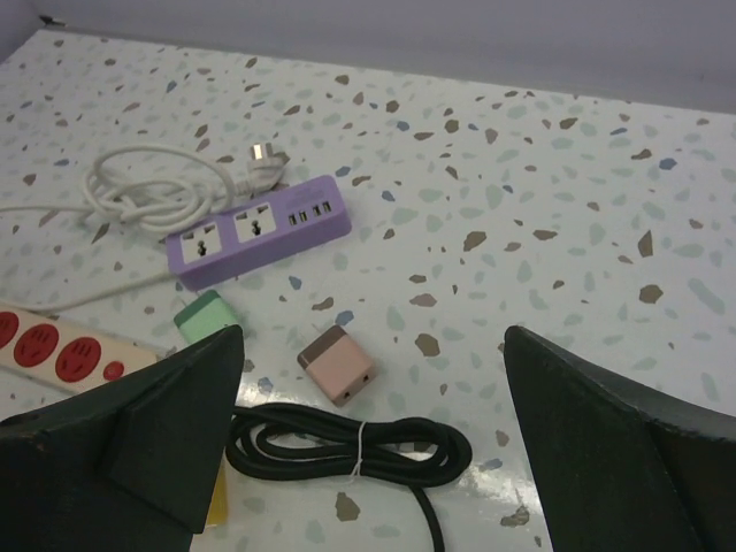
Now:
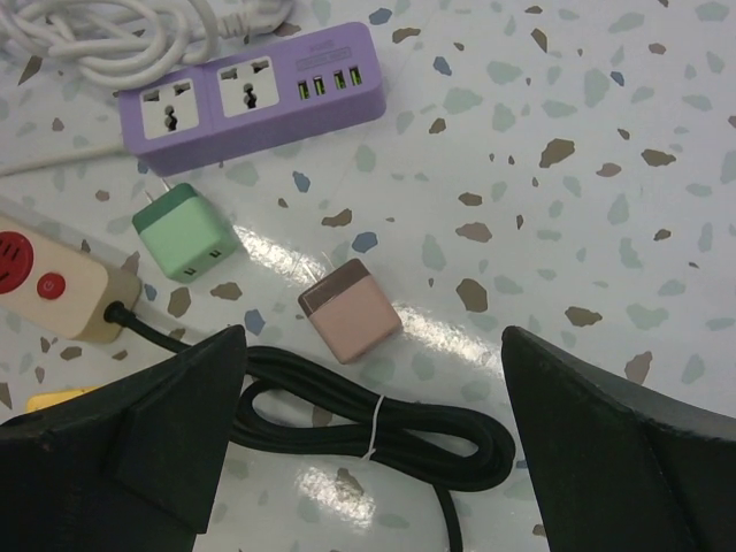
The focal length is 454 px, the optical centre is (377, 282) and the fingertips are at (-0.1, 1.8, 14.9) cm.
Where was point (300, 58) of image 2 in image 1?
[289, 200]
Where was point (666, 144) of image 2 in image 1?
[549, 225]
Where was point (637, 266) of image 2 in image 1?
[545, 308]
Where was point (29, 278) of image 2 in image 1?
[97, 367]
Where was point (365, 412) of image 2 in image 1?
[350, 435]
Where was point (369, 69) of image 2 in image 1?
[336, 202]
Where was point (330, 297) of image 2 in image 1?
[320, 353]
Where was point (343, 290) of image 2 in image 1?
[329, 347]
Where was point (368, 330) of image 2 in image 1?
[349, 373]
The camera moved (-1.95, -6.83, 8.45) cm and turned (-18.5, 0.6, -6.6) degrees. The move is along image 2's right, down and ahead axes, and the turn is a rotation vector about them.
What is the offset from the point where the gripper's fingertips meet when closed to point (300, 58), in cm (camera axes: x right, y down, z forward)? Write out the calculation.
In image 1: (289, 200)
Lens distortion: small, but there's too little parallax to triangulate reliably
Depth by eye ≈ 26.5 cm
Right of the camera ≈ -4.5 cm
Down from the camera ≈ -13.3 cm
Offset = (right, down, depth) - fingertips = (-4.5, -13.3, 26.5) - (-0.1, 1.8, 14.9) = (-4.4, -15.1, 11.6) cm
Between the fingers? no
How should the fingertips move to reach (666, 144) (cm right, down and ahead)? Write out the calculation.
In image 1: (549, 225)
Lens distortion: small
Corrected for the turn = (549, 225) rotated by (18.5, -0.6, 6.6) degrees = (574, 88)
Disparity in x = 574 - 666 = -92 px
Pixels from centre = 574 - 377 = 197 px
Depth = (focal length * move right - pixels from centre * move ahead) / disparity = (454 * (-1.95) - 197 * 8.45) / (-92) = (-885.3 - 1664.65) / (-92) = -2549.95 / (-92) = 27.7 cm
Right of the camera ≈ 18.0 cm
Down from the camera ≈ -8.6 cm
Offset = (right, down, depth) - fingertips = (18.0, -8.6, 27.7) - (-0.1, 1.8, 14.9) = (18.1, -10.4, 12.8) cm
Between the fingers? no
